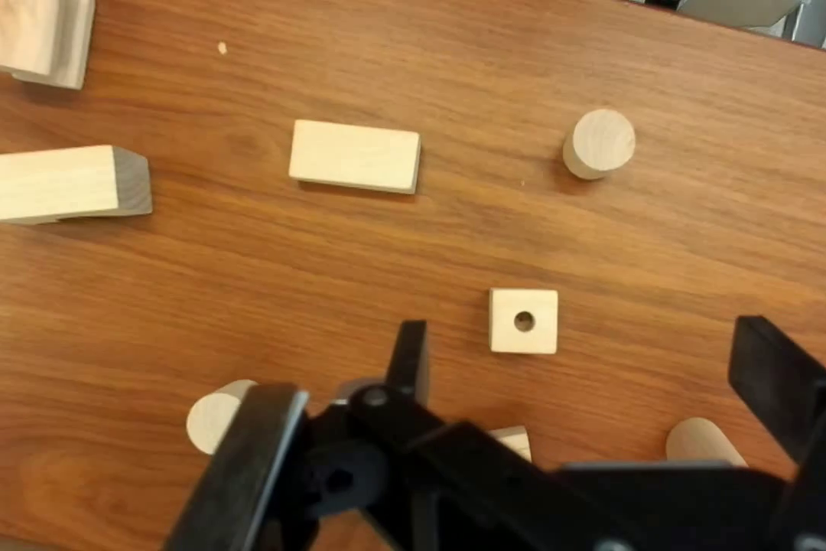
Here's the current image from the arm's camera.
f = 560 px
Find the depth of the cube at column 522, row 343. Its depth is about 25.0 centimeters.
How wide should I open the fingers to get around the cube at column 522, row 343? About 3.1 centimeters.
